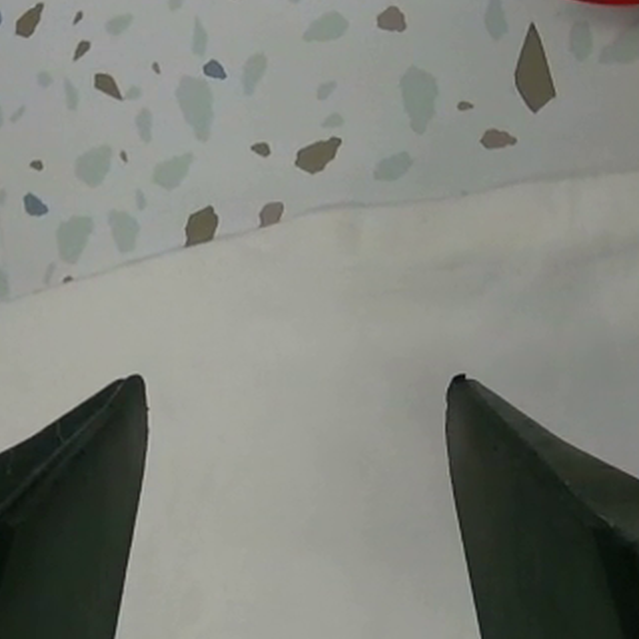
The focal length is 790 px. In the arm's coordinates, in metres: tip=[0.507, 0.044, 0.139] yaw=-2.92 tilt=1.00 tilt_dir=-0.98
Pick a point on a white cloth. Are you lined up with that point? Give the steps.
White cloth: pixel (296, 632)
Where the gripper would land, going straight down: (480, 366)
Error right in the picture: about -0.071 m
Error up in the picture: about -0.102 m
Picture right, in the arm's axes = (cos(yaw), sin(yaw)) = (cos(-2.92), sin(-2.92)) = (-0.976, -0.220)
Picture up, in the arm's axes = (-sin(yaw), cos(yaw)) = (0.220, -0.976)
Move = error right * picture right + error up * picture up = -0.071 * (-0.976, -0.220) + (-0.102) * (0.220, -0.976) = (0.047, 0.115) m
Goal = tip + move = (0.507, 0.044) + (0.047, 0.115) = (0.554, 0.159) m
Length of the move = sqrt(0.047^2 + 0.115^2) = 0.124 m
Lined up (within 0.02 m)? 0.124 >= 0.02, so no
